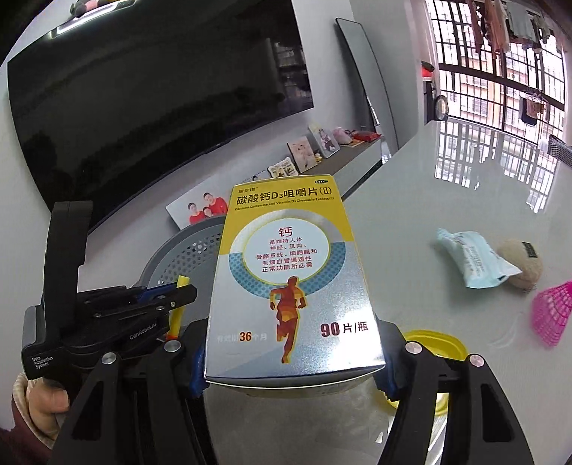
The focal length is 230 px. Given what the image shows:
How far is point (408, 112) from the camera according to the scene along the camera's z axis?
5.674 ft

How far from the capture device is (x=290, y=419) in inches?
5.30

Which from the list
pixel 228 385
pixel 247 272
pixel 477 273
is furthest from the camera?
pixel 477 273

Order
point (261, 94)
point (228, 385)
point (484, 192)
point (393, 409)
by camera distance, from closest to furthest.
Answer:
1. point (228, 385)
2. point (393, 409)
3. point (484, 192)
4. point (261, 94)

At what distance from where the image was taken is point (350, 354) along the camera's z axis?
64mm

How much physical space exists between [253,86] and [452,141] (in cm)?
87.2

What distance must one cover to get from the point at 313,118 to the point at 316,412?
61.67 inches

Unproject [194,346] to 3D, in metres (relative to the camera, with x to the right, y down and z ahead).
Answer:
(-0.035, 0.042, 0.074)

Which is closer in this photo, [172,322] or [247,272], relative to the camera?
[247,272]

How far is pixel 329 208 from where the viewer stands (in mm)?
112

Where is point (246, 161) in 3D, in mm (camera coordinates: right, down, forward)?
(-200, -362, 1137)

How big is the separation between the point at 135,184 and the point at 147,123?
0.231 metres

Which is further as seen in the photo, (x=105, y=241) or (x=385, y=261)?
(x=105, y=241)

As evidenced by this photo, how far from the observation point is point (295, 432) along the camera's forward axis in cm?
12.5

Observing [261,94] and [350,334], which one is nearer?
[350,334]

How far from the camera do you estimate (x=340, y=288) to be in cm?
8.3

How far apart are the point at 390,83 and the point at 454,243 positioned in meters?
2.130

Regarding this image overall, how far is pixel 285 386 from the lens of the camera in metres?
0.064

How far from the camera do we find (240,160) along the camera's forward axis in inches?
43.49

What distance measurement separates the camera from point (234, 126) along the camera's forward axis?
0.941m

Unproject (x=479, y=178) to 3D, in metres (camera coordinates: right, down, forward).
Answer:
(0.391, -0.118, 0.337)

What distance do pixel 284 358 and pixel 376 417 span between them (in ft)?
0.430

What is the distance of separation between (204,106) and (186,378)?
985 mm
